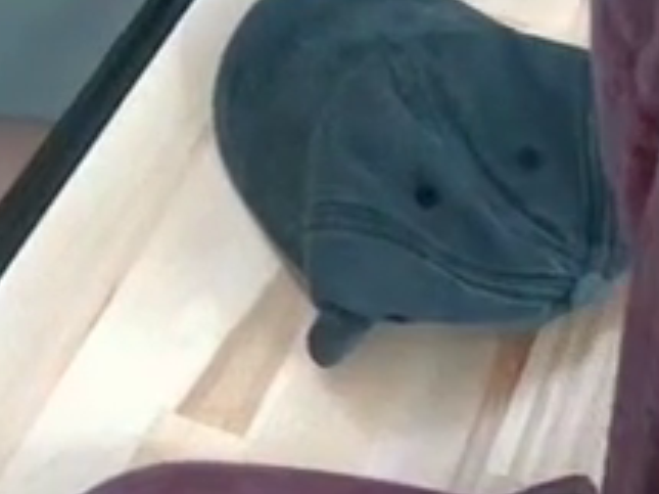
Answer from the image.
Q: How much distance separates the camera from the spot at pixel x=455, y=253?
A: ~37.7 cm.
Q: Has the spot at pixel x=50, y=130 got more than 30 cm of space between it and the camera?
A: Yes.
Q: Depth check: which is nearer the camera, the spot at pixel x=124, y=293 or the spot at pixel x=396, y=271?
A: The spot at pixel x=396, y=271.
Q: Pick the farther one: the spot at pixel x=479, y=164 or the spot at pixel x=10, y=222.
A: The spot at pixel x=10, y=222.
Q: Can you tell how far the spot at pixel x=197, y=332 is from the camera?
A: ~43.1 cm.
